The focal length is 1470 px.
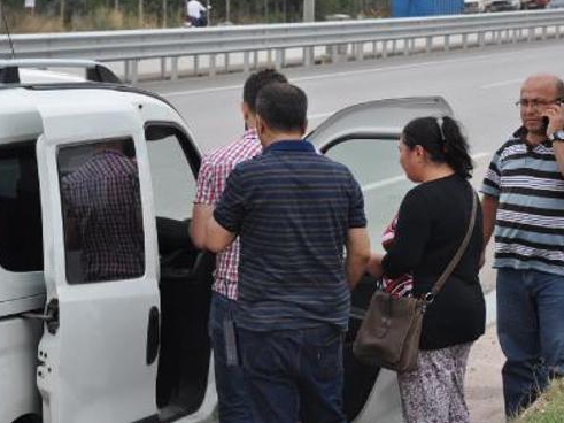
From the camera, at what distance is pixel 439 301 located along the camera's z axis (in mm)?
5356

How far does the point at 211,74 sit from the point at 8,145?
2195 centimetres

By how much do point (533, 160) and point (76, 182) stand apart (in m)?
2.18

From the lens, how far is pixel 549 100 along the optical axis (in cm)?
597

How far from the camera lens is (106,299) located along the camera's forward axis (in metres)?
4.70

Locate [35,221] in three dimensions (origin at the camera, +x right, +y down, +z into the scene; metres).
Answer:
(-0.78, 0.03, 4.65)

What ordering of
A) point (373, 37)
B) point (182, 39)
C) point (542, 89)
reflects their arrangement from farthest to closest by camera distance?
1. point (373, 37)
2. point (182, 39)
3. point (542, 89)

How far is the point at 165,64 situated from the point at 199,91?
3439mm

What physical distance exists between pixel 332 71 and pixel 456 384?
2353 centimetres

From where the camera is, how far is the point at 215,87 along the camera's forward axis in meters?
23.6

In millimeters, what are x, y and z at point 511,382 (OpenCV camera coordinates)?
(1010, 750, 6420)

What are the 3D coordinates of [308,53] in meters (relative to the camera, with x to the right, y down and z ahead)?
(0.55, -3.29, 30.57)

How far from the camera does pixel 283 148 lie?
4760 millimetres

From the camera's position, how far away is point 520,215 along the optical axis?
606 cm

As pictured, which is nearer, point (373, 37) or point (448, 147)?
point (448, 147)

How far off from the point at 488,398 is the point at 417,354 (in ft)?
7.27

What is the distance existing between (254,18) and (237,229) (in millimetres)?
40914

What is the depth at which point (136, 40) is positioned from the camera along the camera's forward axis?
23.0m

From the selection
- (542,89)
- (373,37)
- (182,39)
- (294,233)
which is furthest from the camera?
(373,37)

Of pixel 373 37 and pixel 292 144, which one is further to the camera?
pixel 373 37

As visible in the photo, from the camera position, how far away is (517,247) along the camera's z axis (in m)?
6.10

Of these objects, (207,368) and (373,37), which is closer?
(207,368)

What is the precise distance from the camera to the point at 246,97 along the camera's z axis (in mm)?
5412
